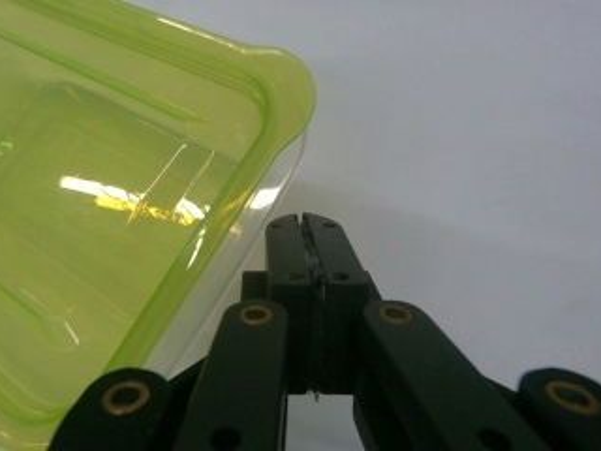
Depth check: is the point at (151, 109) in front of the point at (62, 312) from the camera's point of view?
No

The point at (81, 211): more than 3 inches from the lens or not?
Yes

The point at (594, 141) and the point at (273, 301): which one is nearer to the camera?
The point at (273, 301)

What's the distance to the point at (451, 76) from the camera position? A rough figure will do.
About 7 inches

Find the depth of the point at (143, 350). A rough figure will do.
About 5 inches

